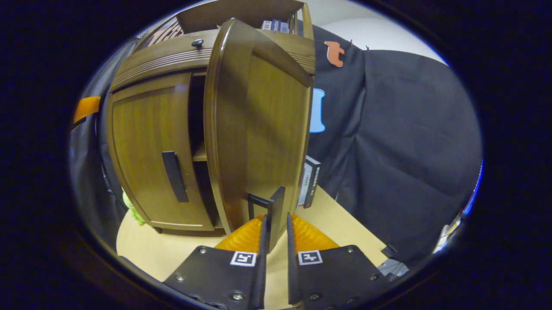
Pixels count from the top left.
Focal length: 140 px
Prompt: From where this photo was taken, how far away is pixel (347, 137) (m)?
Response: Around 0.735 meters.

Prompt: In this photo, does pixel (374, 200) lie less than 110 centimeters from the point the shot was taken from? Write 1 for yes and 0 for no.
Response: 1

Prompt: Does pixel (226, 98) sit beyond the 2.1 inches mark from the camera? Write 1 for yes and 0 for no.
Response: 1

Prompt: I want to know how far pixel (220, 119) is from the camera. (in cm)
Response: The depth is 9.8 centimeters.

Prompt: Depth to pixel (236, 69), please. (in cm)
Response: Its depth is about 9.2 centimeters.

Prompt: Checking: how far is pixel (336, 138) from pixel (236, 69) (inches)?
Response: I get 29.9 inches.

